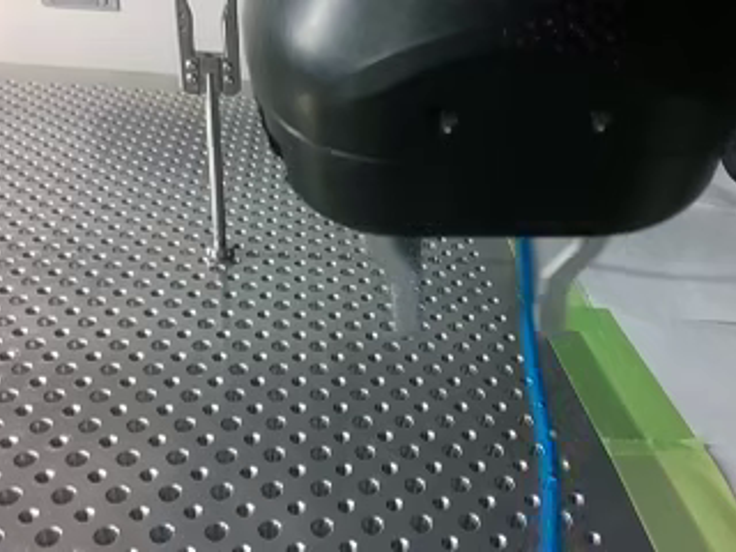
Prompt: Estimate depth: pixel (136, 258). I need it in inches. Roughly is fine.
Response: 18 inches

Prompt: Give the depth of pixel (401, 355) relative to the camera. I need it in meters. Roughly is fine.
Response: 0.38 meters

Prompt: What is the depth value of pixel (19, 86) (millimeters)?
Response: 706 millimeters

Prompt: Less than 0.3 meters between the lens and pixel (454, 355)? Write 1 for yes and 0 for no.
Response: 0

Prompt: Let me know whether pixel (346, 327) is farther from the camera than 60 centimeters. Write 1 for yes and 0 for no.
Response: 0

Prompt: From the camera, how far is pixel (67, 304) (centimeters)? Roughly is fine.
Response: 40 centimeters

